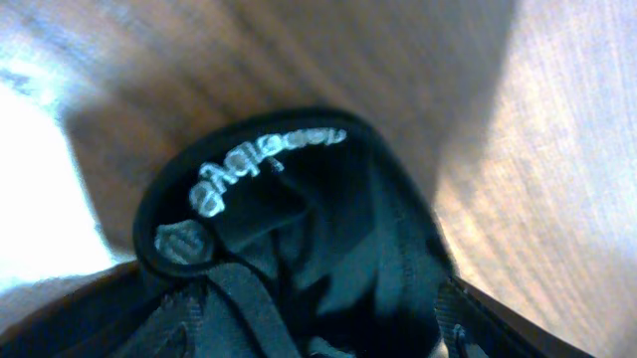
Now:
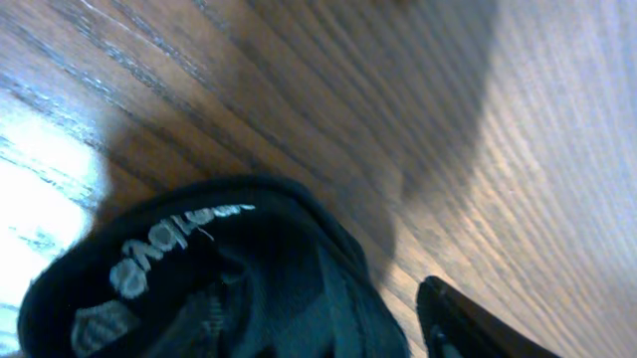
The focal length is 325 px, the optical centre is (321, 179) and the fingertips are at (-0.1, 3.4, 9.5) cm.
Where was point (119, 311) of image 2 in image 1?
[196, 229]
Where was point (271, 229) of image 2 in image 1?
[334, 164]
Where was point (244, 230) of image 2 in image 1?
[310, 163]
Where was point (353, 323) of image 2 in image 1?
[399, 260]
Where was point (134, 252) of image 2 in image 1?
[211, 175]
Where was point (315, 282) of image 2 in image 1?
[365, 221]
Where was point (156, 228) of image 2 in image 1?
[232, 154]
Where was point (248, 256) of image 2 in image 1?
[312, 189]
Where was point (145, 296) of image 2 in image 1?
[219, 216]
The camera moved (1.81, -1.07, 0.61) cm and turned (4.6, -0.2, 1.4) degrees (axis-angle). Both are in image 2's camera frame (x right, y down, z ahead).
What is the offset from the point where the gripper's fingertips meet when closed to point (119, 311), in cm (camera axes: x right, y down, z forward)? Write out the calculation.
Match in image 1: (196, 229)
Lens distortion: small
Corrected for the turn = (196, 229) rotated by (-4.6, 0.2, -1.4) degrees = (197, 259)
Parallax in x = 197 − 119 = 78 px
Pixels from centre = 197 − 321 = -124 px
Depth = (focal length × move right − pixels from centre × move ahead) ÷ parallax = (325 × 1.81 − (-124) × 0.61) ÷ 78 = (588.25 − (-75.64)) ÷ 78 = 663.89 ÷ 78 = 8.5 cm
Right of the camera = (x − centre x) × depth ÷ focal length = (119 − 321) × 8.5 ÷ 325 = -5.3 cm
Down from the camera = (y − centre y) × depth ÷ focal length = (311 − 179) × 8.5 ÷ 325 = 3.5 cm
Offset = (right, down, depth) − fingertips = (-5.3, 3.5, 8.5) − (-0.1, 3.4, 9.5) = (-5.2, 0.1, -1.0) cm
If I closed now, would that point be between the fingertips? no
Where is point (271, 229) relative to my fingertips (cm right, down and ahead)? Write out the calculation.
Match in image 1: (334, 164)
Lens distortion: small
Corrected for the turn = (334, 164) rotated by (-4.6, 0.2, -1.4) degrees = (335, 190)
Parallax in x = 335 − 271 = 64 px
Pixels from centre = 335 − 321 = 14 px
Depth = (focal length × move right − pixels from centre × move ahead) ÷ parallax = (325 × 1.81 − 14 × 0.61) ÷ 64 = (588.25 − 8.54) ÷ 64 = 579.71 ÷ 64 = 9.1 cm
Right of the camera = (x − centre x) × depth ÷ focal length = (271 − 321) × 9.1 ÷ 325 = -1.4 cm
Down from the camera = (y − centre y) × depth ÷ focal length = (229 − 179) × 9.1 ÷ 325 = 1.4 cm
Offset = (right, down, depth) − fingertips = (-1.4, 1.4, 9.1) − (-0.1, 3.4, 9.5) = (-1.3, -2.0, -0.4) cm
If I closed now, would that point be between the fingertips? no
